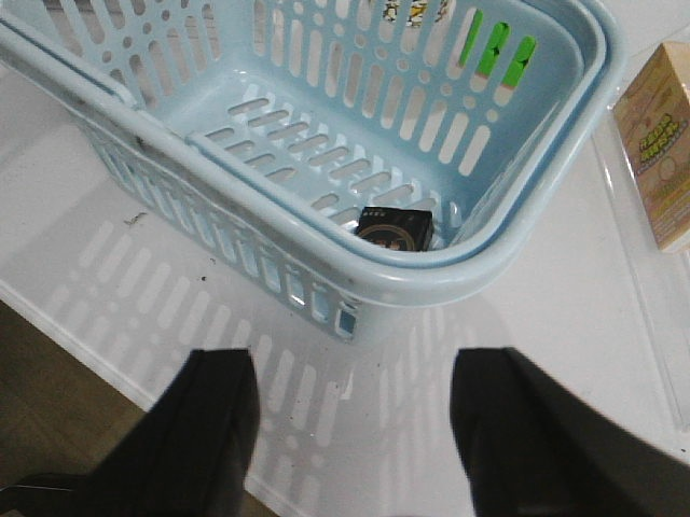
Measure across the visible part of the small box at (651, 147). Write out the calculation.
Actual size: about 14.6 cm
Endpoints: (651, 56), (651, 227)
Apparent size = 227 - 56 = 171 px
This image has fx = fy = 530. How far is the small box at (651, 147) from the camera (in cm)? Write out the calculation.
Depth = focal length * actual size / apparent size = 530 * 14.6 / 171 = 45.3 cm
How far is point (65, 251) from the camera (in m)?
0.395
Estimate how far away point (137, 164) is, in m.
0.328
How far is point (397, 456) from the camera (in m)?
0.349
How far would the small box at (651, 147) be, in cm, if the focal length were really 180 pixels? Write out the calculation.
Depth = focal length * actual size / apparent size = 180 * 14.6 / 171 = 15.4 cm
